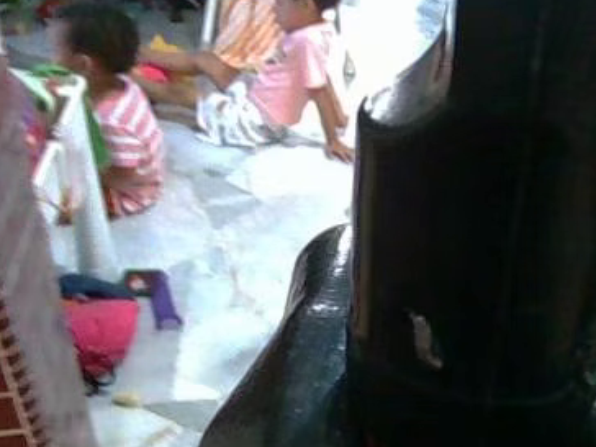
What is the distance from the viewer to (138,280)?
132.2cm

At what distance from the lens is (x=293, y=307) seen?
0.08 meters

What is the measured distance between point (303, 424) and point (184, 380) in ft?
3.64

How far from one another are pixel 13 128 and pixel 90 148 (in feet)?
1.86

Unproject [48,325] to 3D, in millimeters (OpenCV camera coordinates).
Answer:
(-251, 105, 718)

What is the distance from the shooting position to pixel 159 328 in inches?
48.18

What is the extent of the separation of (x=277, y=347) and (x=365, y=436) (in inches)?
0.52

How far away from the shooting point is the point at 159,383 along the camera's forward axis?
1116 mm

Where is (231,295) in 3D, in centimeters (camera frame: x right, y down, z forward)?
(-12.4, 14.0, 130.6)

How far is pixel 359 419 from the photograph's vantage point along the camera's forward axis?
60mm

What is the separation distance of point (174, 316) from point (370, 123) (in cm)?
121.7

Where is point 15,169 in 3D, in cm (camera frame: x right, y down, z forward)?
(-24.9, -4.7, 63.8)

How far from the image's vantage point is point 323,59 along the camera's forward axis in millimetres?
1696

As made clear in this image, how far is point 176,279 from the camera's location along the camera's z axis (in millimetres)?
1340

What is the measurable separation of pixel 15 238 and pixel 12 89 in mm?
136

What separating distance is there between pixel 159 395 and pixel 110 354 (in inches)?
3.99

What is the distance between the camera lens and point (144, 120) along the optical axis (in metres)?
1.48

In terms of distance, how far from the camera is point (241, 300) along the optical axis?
1293 millimetres
